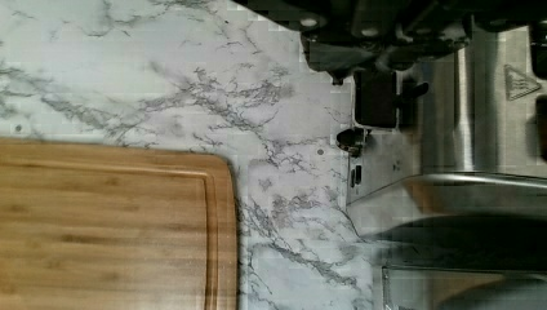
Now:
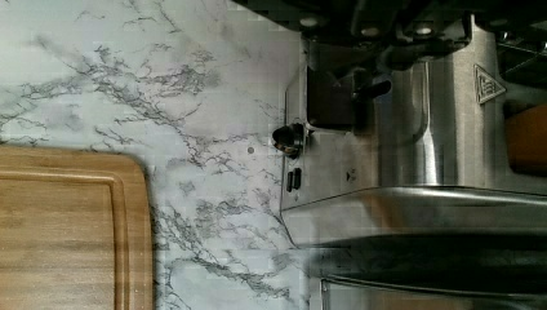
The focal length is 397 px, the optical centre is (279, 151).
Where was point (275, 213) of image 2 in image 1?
[342, 209]
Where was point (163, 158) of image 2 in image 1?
[245, 158]
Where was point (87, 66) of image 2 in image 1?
[187, 84]
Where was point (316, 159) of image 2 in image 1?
[372, 156]
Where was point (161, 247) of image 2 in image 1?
[244, 233]
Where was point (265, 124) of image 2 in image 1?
[333, 129]
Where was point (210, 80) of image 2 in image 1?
[286, 92]
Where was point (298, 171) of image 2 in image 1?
[359, 168]
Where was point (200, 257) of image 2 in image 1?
[276, 244]
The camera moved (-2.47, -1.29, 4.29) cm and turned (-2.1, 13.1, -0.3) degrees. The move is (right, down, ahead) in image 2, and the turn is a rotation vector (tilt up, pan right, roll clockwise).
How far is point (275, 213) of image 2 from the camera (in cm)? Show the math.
In image 1: (342, 209)
Lens distortion: small
Corrected for the turn = (342, 209) rotated by (2.1, -13.1, 0.3) degrees = (250, 194)
Disparity in x = 250 - 275 = -25 px
Pixels from centre = 250 - 279 = -29 px
Depth = (focal length * move right - pixels from centre * move ahead) / disparity = (397 * (-2.47) - (-29) * 4.29) / (-25) = (-980.59 - (-124.41)) / (-25) = -856.18 / (-25) = 34.2 cm
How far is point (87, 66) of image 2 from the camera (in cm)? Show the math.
In image 1: (187, 84)
Lens distortion: small
Corrected for the turn = (187, 84) rotated by (2.1, -13.1, 0.3) degrees = (83, 62)
Disparity in x = 83 - 87 = -4 px, too small to triangulate
Depth ~ 33.0 cm
